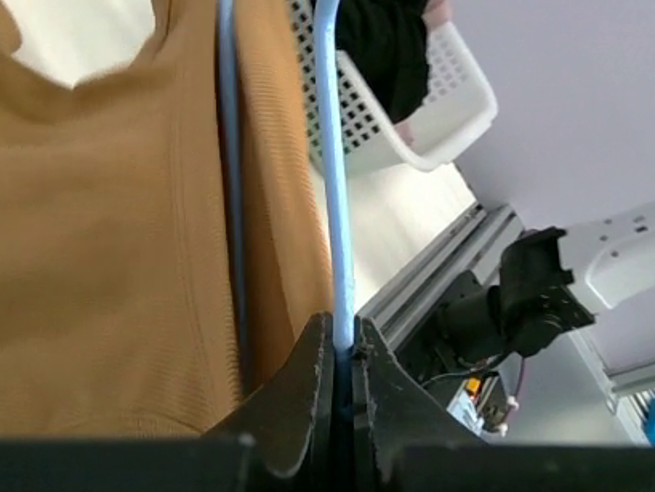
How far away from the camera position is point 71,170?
0.25 m

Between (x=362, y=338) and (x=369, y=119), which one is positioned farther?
(x=369, y=119)

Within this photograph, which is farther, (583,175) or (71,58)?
(583,175)

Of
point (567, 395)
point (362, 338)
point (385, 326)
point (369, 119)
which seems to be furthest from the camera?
point (567, 395)

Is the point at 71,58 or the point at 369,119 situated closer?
the point at 71,58

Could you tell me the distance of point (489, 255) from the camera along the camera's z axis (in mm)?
755

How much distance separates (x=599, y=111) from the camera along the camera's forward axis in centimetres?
76.7

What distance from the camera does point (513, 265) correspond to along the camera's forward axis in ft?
1.78

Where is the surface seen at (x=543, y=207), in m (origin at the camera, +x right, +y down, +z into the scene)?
(0.300, -0.053, 0.851)

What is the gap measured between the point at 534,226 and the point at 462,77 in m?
0.28

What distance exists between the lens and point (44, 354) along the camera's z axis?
25.3cm

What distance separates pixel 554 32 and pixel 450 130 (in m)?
0.23

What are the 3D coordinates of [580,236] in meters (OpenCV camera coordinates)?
(0.209, -0.008, 0.506)

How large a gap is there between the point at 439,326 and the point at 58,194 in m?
0.41

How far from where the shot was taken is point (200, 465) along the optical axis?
0.03 metres

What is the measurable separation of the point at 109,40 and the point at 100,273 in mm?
285

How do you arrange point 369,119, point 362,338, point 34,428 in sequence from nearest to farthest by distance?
point 362,338
point 34,428
point 369,119

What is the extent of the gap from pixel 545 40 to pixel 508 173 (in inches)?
7.18

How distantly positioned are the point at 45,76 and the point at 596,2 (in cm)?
62.7

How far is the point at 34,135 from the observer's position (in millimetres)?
355

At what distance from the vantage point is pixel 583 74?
760mm

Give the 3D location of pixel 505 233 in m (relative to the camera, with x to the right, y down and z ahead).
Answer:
(0.236, -0.017, 0.816)

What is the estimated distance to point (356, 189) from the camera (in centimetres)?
62.0
